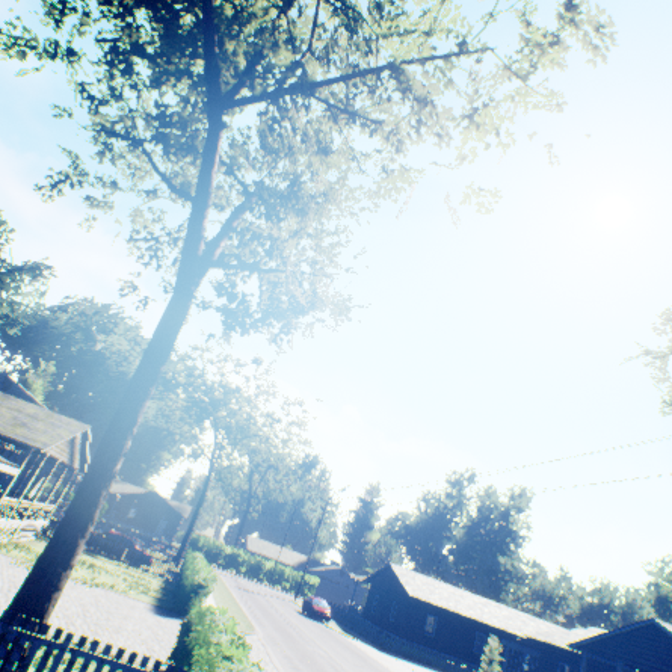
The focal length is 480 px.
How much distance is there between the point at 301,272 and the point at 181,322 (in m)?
4.83

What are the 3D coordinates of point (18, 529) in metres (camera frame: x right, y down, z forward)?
(-16.75, 10.20, 26.12)

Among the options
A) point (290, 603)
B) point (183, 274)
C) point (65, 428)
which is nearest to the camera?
point (183, 274)

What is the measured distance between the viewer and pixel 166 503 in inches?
3001

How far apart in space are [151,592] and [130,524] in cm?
5826

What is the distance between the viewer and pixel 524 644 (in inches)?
1499

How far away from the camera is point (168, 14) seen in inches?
485

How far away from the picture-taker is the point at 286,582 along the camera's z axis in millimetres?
70379

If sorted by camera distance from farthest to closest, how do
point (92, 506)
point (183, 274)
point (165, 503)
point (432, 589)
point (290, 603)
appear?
point (165, 503), point (290, 603), point (432, 589), point (183, 274), point (92, 506)

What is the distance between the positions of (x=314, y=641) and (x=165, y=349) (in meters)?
26.1

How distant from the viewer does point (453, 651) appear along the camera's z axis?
4269 cm

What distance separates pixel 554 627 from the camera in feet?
164

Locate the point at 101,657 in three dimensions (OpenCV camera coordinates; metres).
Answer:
(-4.17, 5.74, 8.82)

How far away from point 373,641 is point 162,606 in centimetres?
2402

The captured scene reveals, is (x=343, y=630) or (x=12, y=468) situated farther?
(x=343, y=630)

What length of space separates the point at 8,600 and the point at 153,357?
1002 cm

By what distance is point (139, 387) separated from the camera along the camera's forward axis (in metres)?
10.9

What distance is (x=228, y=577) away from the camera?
5609 centimetres

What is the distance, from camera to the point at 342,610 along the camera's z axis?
163ft

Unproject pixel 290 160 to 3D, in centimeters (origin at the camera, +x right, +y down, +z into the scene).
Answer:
(-183, -718, 1970)

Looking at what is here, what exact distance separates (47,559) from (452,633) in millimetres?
43449

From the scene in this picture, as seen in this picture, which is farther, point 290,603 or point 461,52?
point 290,603

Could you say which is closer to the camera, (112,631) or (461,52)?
(461,52)
